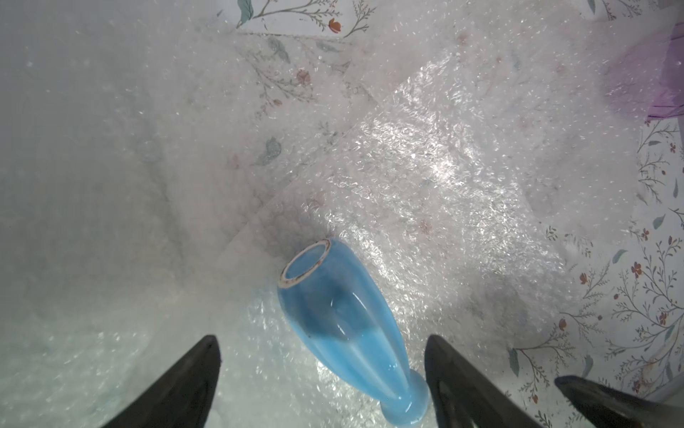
(1) Of the spot at pixel 533,344 and the spot at pixel 109,16, which lies nearer to the camera?
1. the spot at pixel 533,344 2. the spot at pixel 109,16
Solution: 2. the spot at pixel 109,16
(2) What is the distance between the camera and the spot at pixel 133,36?
1. 9 cm 2. 16 cm 3. 30 cm
Solution: 2. 16 cm
(3) Quick one: depth of the spot at pixel 48,385?
1. 9 cm 2. 6 cm 3. 21 cm 4. 14 cm
Solution: 4. 14 cm
(4) How far from the camera would you say the spot at pixel 238,338 is?
1. 8 cm 2. 17 cm 3. 34 cm
Solution: 2. 17 cm
